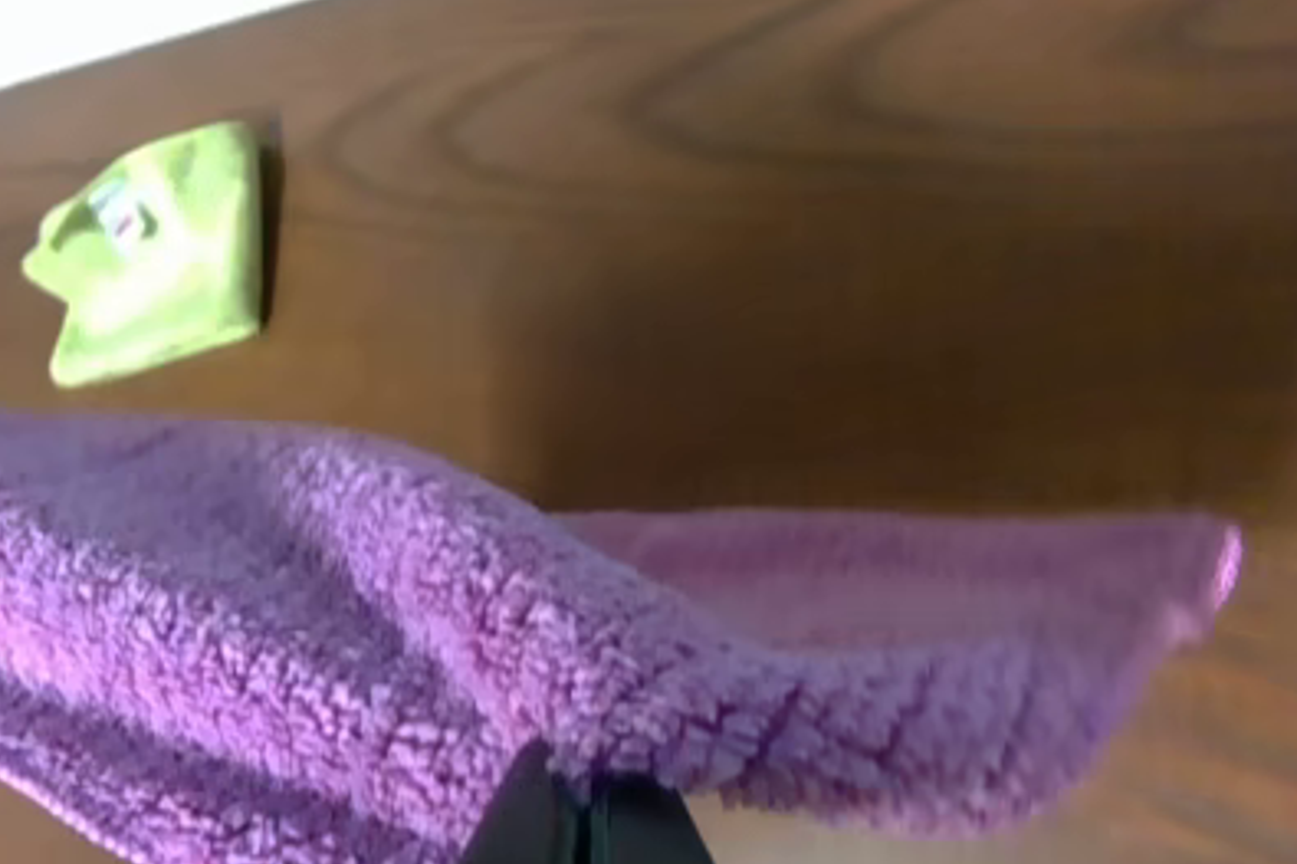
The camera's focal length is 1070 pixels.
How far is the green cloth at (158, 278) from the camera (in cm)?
60.5
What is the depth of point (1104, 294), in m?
0.33
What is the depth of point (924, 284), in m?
0.37
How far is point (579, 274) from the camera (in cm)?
45.2
